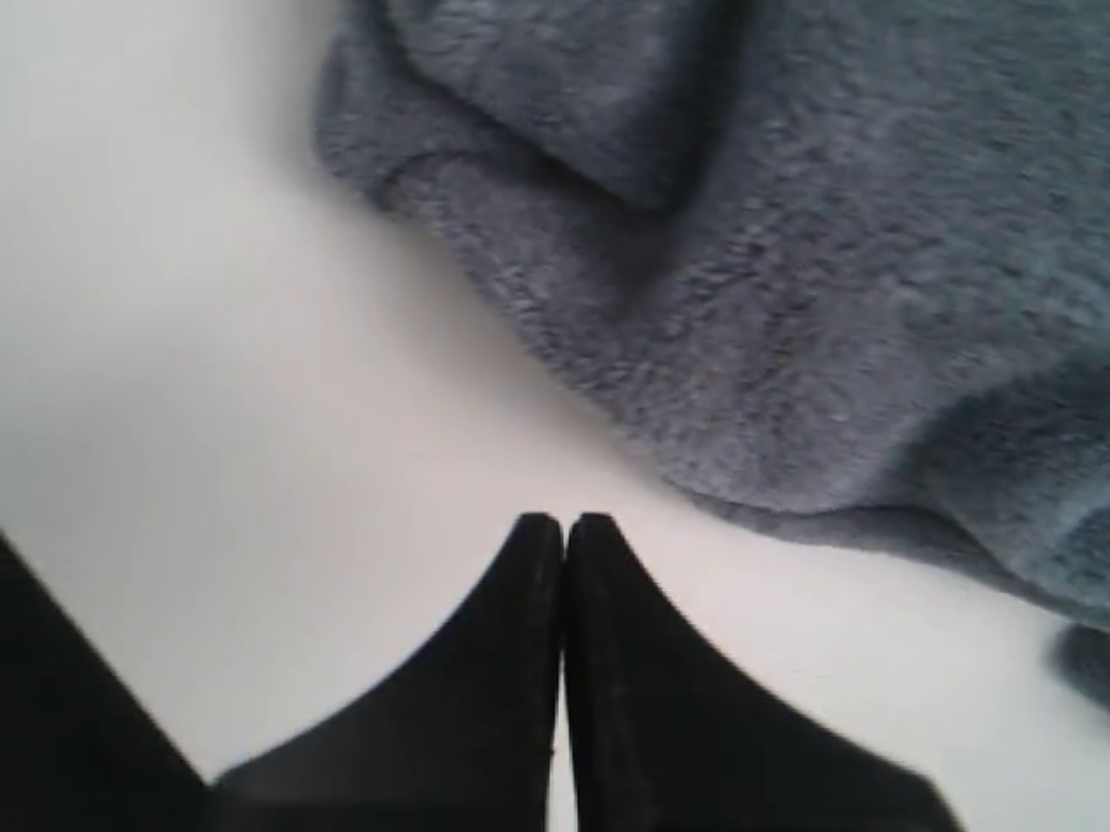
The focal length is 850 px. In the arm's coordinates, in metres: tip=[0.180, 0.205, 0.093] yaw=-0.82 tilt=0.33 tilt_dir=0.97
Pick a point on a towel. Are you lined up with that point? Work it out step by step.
Towel: pixel (800, 233)
Spot straight below the gripper: (580, 498)
Gap right in the image ≈ 0.035 m
Gap up in the image ≈ 0.059 m
Image right, in the arm's axes = (cos(yaw), sin(yaw)) = (cos(-0.82), sin(-0.82)) = (0.682, -0.731)
Image up, in the arm's axes = (-sin(yaw), cos(yaw)) = (0.731, 0.682)
Move = gap right × image right + gap up × image up = 0.035 × (0.682, -0.731) + 0.059 × (0.731, 0.682) = (0.067, 0.015) m
New position = tip + move = (0.180, 0.205) + (0.067, 0.015) = (0.247, 0.220) m
Length of the move = √(0.067² + 0.015²) = 0.069 m
Lined up (within 0.02 m)? 0.069 ≥ 0.02, so no
